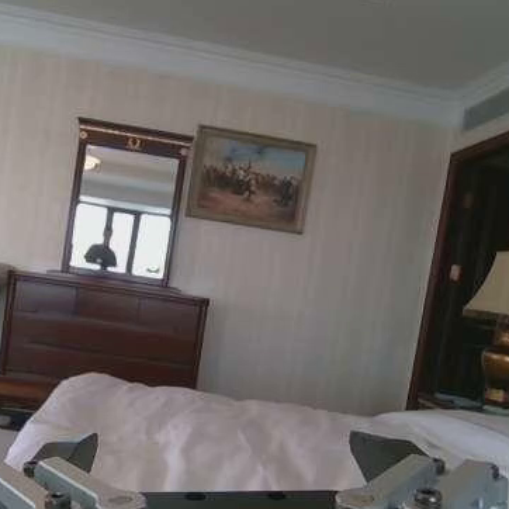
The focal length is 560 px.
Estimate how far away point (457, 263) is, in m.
3.750
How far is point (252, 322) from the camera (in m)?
3.814
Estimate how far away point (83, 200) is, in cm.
359.6
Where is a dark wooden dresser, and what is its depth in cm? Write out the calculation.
Pixel: (72, 324)
Endpoints: (5, 321), (202, 342)
Size in the image = sqrt((202 - 5)**2 + (342 - 321)**2) = 198 px
Physical size ~ 113.9 cm
Depth = focal length * physical size / size in the image = 560 * 113.9 / 198 = 322.1 cm
